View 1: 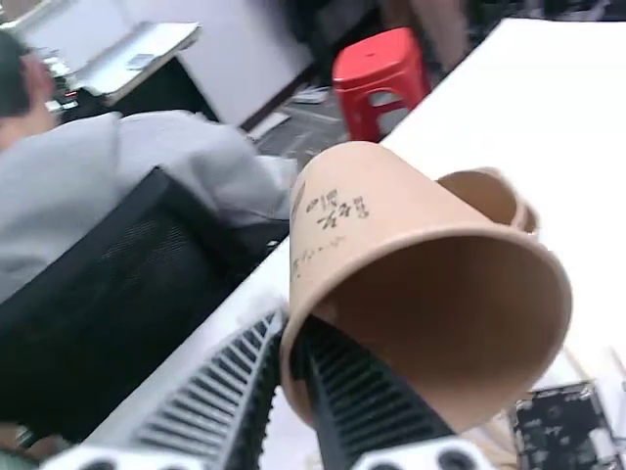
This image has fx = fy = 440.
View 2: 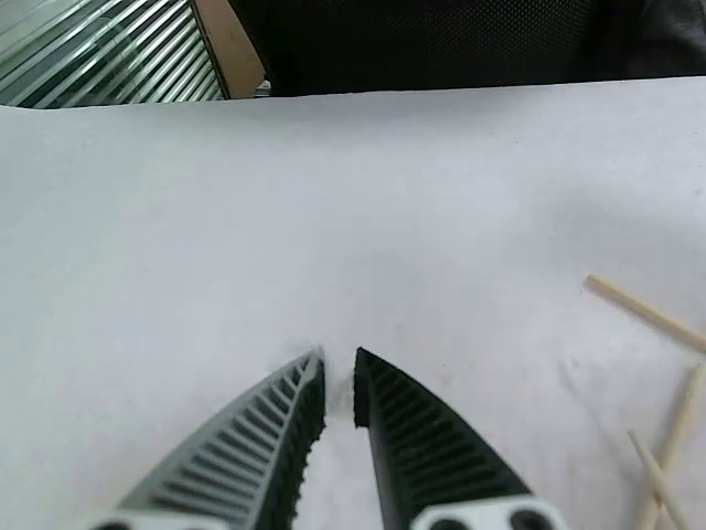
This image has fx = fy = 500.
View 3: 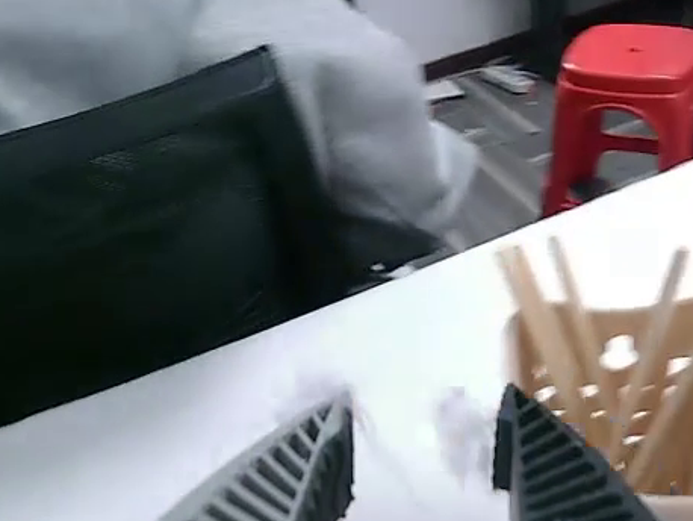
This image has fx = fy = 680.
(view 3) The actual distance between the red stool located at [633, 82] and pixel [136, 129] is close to 1.120 meters.
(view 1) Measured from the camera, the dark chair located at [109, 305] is 0.530 meters away.
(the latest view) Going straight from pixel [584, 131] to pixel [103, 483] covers 1.455 meters.
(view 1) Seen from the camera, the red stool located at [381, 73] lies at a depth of 1.334 meters.
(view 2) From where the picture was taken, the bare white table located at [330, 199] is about 0.347 meters away.
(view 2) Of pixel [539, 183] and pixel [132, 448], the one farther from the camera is pixel [539, 183].
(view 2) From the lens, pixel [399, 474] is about 0.088 meters away.
